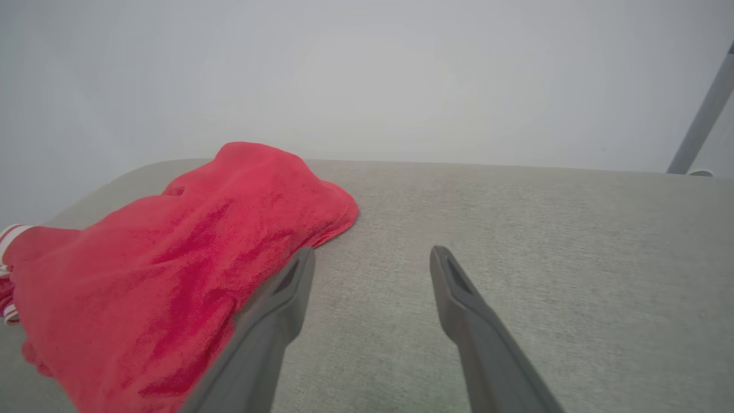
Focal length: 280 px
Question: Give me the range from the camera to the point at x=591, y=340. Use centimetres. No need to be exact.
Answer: approximately 16 centimetres

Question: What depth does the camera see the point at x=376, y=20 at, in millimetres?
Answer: approximately 443 millimetres

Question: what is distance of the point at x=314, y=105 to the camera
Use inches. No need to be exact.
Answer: approximately 22 inches

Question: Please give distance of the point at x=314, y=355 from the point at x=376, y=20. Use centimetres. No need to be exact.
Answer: approximately 47 centimetres

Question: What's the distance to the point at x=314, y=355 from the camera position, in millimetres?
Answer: approximately 182 millimetres

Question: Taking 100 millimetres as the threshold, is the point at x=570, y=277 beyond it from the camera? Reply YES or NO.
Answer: YES

